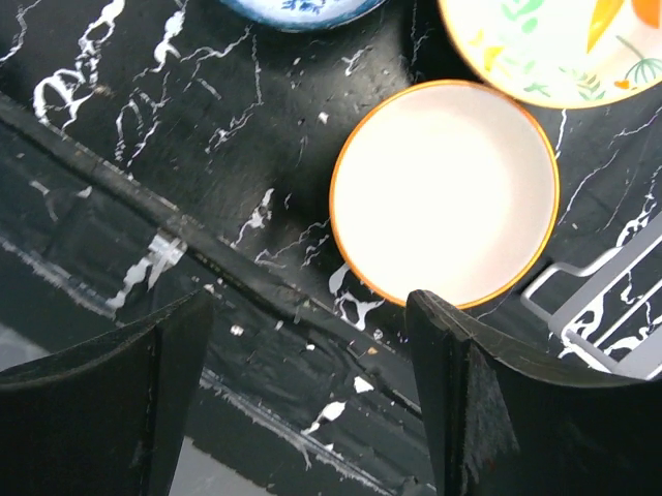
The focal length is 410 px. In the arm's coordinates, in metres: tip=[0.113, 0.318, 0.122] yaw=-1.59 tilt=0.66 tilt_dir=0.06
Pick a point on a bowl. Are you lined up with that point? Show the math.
Bowl: at (445, 195)
Where the gripper would land if lowered straight down: (324, 239)
Offset right in the picture ≈ 0.069 m
Offset up in the picture ≈ 0.030 m
Picture right, in the arm's axes = (cos(yaw), sin(yaw)) = (cos(-1.59), sin(-1.59)) = (-0.019, -1.000)
Picture up, in the arm's axes = (-sin(yaw), cos(yaw)) = (1.000, -0.019)
Move = offset right × picture right + offset up × picture up = 0.069 × (-0.019, -1.000) + 0.030 × (1.000, -0.019) = (0.029, -0.070) m
Goal = tip + move = (0.113, 0.318) + (0.029, -0.070) = (0.142, 0.248) m
Length of the move = √(0.029² + (-0.070)²) = 0.076 m
Lined up (within 0.02 m)? 0.076 ≥ 0.02, so no
